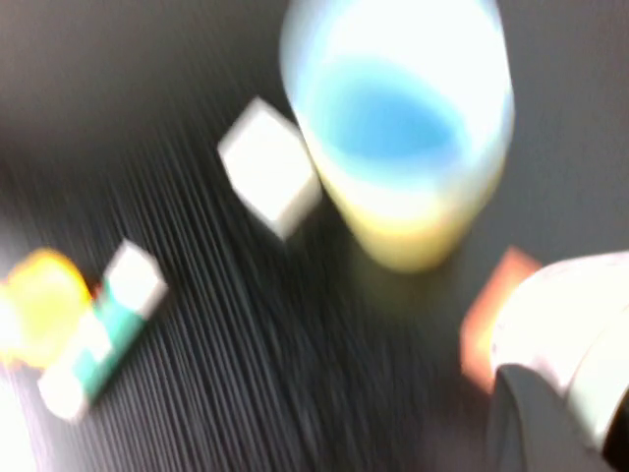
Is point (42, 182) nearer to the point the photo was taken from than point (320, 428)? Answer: no
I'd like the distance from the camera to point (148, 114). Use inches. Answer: 15.1
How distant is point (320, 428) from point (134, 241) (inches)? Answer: 6.1
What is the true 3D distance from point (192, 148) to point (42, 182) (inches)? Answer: 3.9
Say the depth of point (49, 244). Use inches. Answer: 14.4
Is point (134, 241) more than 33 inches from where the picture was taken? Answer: no
